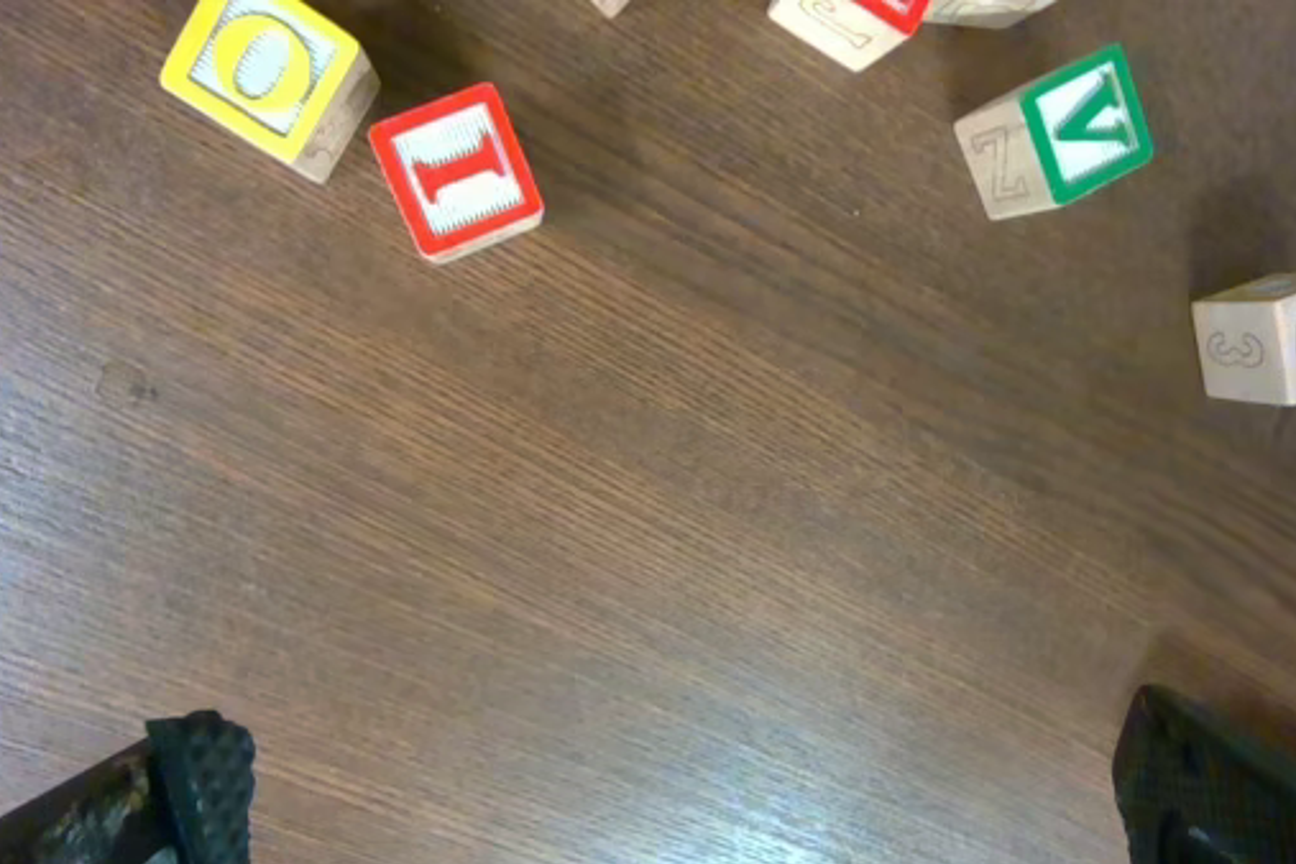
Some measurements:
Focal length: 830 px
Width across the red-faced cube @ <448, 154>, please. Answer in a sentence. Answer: The red-faced cube @ <448, 154> measures 2.9 cm across.
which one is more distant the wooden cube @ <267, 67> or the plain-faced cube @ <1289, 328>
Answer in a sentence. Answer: From the camera's viewpoint, the farther of the wooden cube @ <267, 67> and the plain-faced cube @ <1289, 328> is the plain-faced cube.
